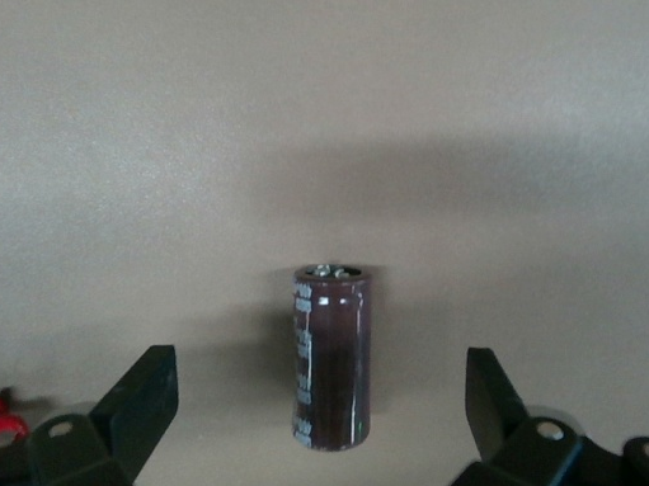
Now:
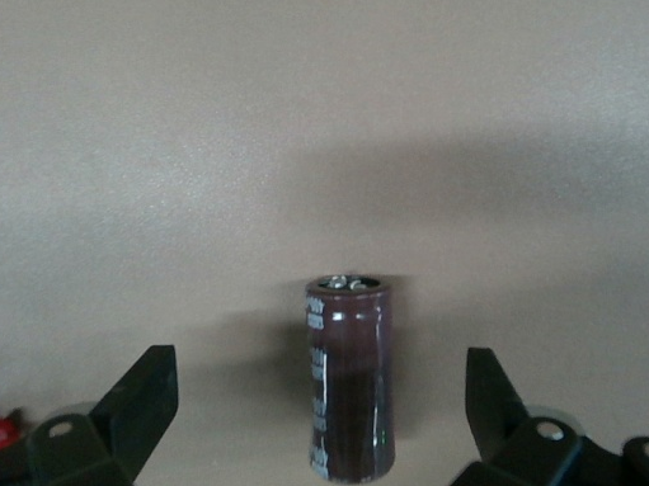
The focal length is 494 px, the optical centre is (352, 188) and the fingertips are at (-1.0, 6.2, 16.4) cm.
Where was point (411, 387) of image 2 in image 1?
[384, 367]
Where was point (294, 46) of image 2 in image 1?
[287, 51]
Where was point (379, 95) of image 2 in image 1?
[364, 100]
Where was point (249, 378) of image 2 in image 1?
[236, 357]
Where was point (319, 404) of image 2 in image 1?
[304, 380]
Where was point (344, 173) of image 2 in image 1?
[330, 170]
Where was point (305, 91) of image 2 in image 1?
[296, 94]
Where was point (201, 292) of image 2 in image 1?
[192, 277]
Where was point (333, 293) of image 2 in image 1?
[320, 280]
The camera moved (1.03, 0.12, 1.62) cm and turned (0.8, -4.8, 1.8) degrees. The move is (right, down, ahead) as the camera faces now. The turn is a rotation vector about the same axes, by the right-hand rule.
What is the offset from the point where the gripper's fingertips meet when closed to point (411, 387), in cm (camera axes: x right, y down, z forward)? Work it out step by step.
Same point in image 1: (384, 367)
Lens distortion: small
Corrected for the turn = (384, 367) rotated by (-0.8, 4.8, -1.8) degrees = (432, 375)
Shift in x = 432 − 411 = 21 px
Pixels from centre = 432 − 352 = 80 px
Depth = (focal length × move right − pixels from centre × move ahead) / shift = (494 × 1.03 − 80 × 1.62) / 21 = (508.82 − 129.6) / 21 = 379.22 / 21 = 18.1 cm
Right of the camera = (x − centre x) × depth / focal length = (411 − 352) × 18.1 / 494 = 2.2 cm
Down from the camera = (y − centre y) × depth / focal length = (387 − 188) × 18.1 / 494 = 7.3 cm
Offset = (right, down, depth) − fingertips = (2.2, 7.3, 18.1) − (-1.0, 6.2, 16.4) = (3.2, 1.1, 1.7) cm
Between the fingers? maybe
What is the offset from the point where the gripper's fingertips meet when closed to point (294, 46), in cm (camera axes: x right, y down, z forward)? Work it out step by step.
Same point in image 1: (287, 51)
Lens distortion: small
Corrected for the turn = (287, 51) rotated by (-0.8, 4.8, -1.8) degrees = (325, 61)
Shift in x = 325 − 294 = 31 px
Pixels from centre = 325 − 352 = -27 px
Depth = (focal length × move right − pixels from centre × move ahead) / shift = (494 × 1.03 − (-27) × 1.62) / 31 = (508.82 − (-43.74)) / 31 = 552.56 / 31 = 17.8 cm
Right of the camera = (x − centre x) × depth / focal length = (294 − 352) × 17.8 / 494 = -2.1 cm
Down from the camera = (y − centre y) × depth / focal length = (46 − 188) × 17.8 / 494 = -5.1 cm
Offset = (right, down, depth) − fingertips = (-2.1, -5.1, 17.8) − (-1.0, 6.2, 16.4) = (-1.1, -11.3, 1.4) cm
Between the fingers? no
